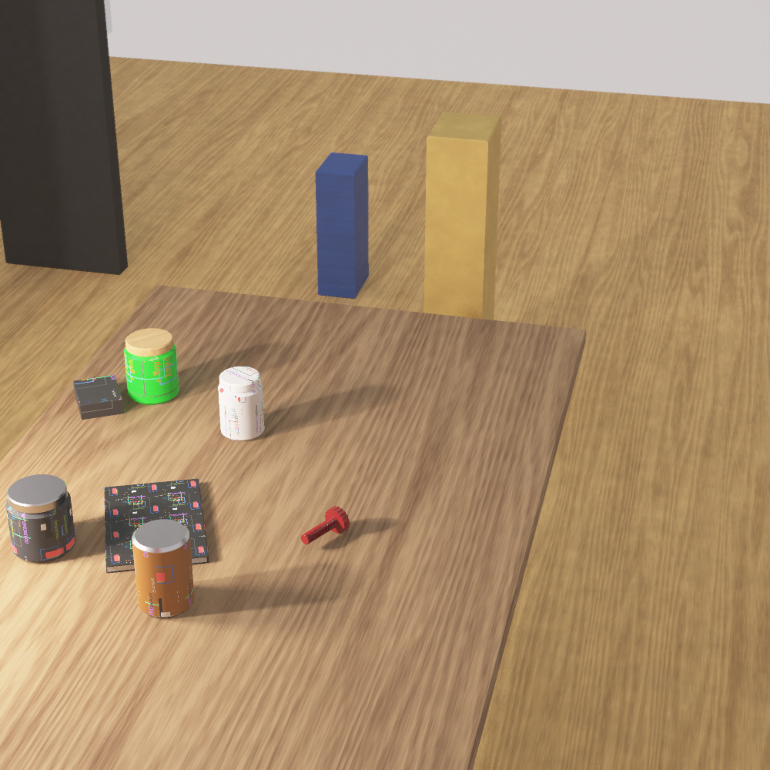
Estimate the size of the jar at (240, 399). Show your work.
True size ~ 11.6 cm
Endpoints: (239, 366), (242, 440)
Size in pixels = sqrt((242 - 239)**2 + (440 - 366)**2) = 74 px
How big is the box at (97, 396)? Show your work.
True size ~ 7.1 cm
Endpoints: (76, 400), (120, 393)
Size in pixels = sqrt((120 - 76)**2 + (400 - 393)**2) = 45 px
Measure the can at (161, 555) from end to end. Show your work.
True size ~ 12.6 cm
Endpoints: (159, 520), (166, 617)
Size in pixels = sqrt((166 - 159)**2 + (617 - 520)**2) = 97 px
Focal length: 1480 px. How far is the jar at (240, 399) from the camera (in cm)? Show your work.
Depth = focal length * true size / size in pixels = 1480 * 11.6 / 74 = 232.0 cm
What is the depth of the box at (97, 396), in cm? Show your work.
Depth = focal length * true size / size in pixels = 1480 * 7.1 / 45 = 233.5 cm
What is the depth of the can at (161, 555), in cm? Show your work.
Depth = focal length * true size / size in pixels = 1480 * 12.6 / 97 = 192.2 cm
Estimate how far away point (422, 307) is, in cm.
447.9
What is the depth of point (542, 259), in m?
4.793
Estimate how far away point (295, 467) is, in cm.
225.5
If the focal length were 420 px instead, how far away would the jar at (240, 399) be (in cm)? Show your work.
Depth = focal length * true size / size in pixels = 420 * 11.6 / 74 = 65.8 cm
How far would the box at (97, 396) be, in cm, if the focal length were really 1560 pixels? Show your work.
Depth = focal length * true size / size in pixels = 1560 * 7.1 / 45 = 246.1 cm
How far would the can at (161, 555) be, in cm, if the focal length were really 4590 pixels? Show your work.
Depth = focal length * true size / size in pixels = 4590 * 12.6 / 97 = 596.2 cm
